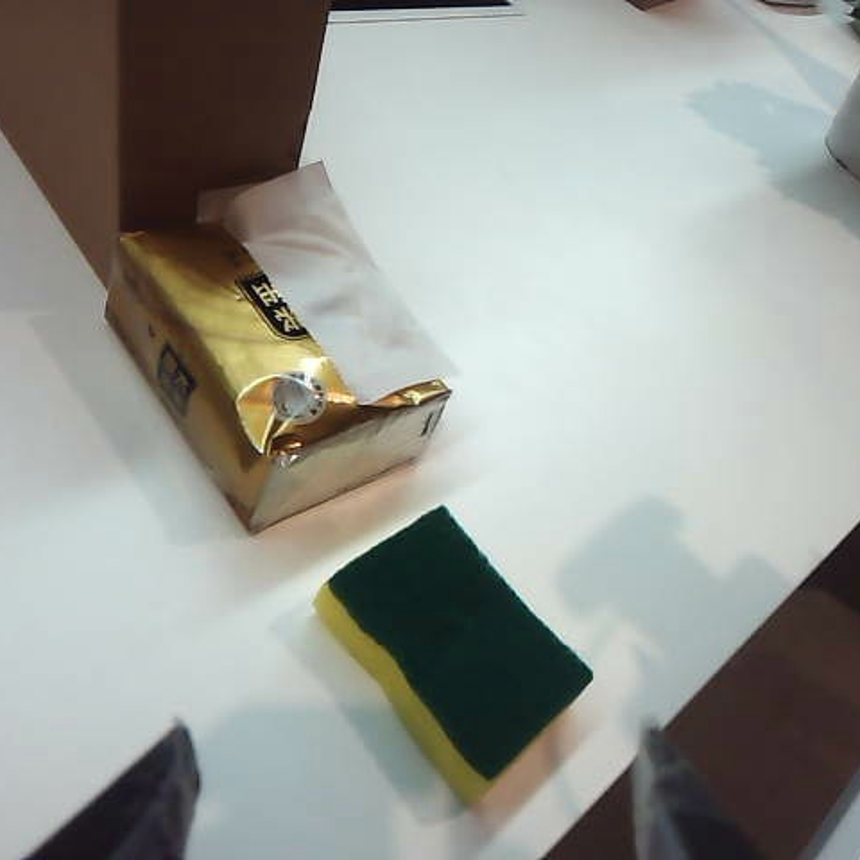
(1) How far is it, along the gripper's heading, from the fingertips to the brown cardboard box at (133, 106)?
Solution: Around 11.1 in to go.
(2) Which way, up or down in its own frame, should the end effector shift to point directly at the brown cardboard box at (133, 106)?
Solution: Move up.
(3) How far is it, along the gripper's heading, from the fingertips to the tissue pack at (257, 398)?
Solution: Around 9.2 in to go.
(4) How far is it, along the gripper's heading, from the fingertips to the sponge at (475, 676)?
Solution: Around 6.9 in to go.
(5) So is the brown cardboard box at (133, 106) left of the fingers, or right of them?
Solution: Pretty sure it's left.
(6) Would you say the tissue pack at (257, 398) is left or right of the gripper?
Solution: Left!
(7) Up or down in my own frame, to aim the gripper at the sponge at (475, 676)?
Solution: For pointing at the sponge at (475, 676), the required vertical shift in the gripper frame is down.
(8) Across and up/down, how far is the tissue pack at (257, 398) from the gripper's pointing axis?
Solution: The gripper should go 3.6 in to the left and 2.8 in down.
